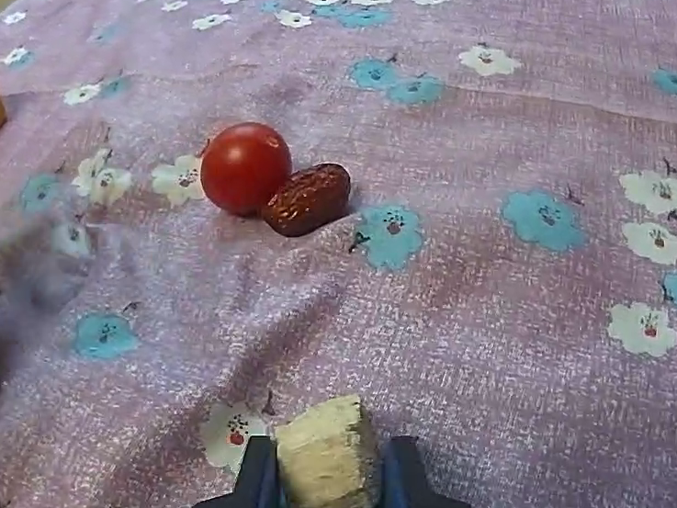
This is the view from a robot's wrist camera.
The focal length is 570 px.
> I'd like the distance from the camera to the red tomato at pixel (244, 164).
About 0.170 metres from the camera.
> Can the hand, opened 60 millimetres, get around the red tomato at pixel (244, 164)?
Yep.
